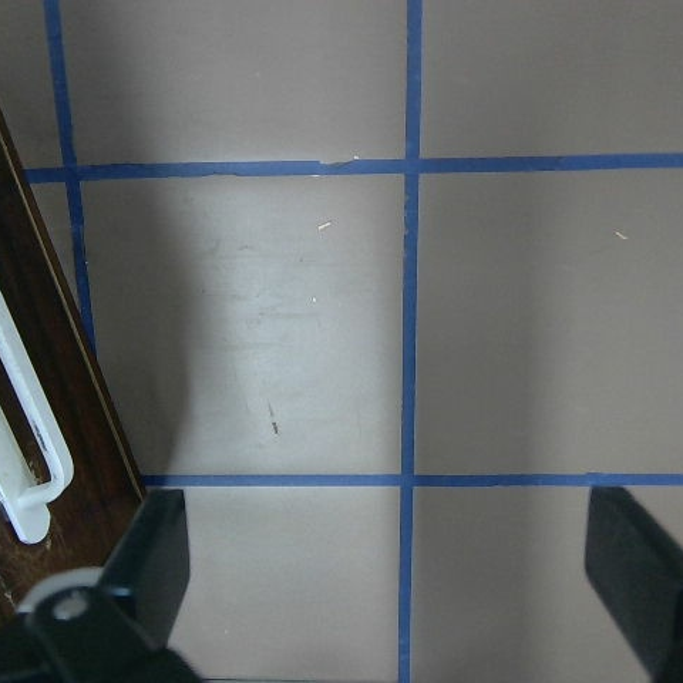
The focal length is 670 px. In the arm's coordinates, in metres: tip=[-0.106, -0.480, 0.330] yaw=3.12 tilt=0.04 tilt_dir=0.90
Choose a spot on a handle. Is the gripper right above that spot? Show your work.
Handle: at (7, 343)
Where the gripper would land: (374, 286)
Gap right in the picture ≈ -0.181 m
Gap up in the picture ≈ 0.000 m
Picture right, in the arm's axes = (cos(yaw), sin(yaw)) = (cos(3.12), sin(3.12)) = (-1.000, 0.022)
Picture up, in the arm's axes = (-sin(yaw), cos(yaw)) = (-0.022, -1.000)
Move = gap right × picture right + gap up × picture up = -0.181 × (-1.000, 0.022) + 0.000 × (-0.022, -1.000) = (0.181, -0.004) m
New position = tip + move = (-0.106, -0.480) + (0.181, -0.004) = (0.075, -0.484) m
Distance to move = √(0.181² + (-0.004)²) = 0.181 m
Lined up (within 0.02 m)? 0.181 ≥ 0.02, so no
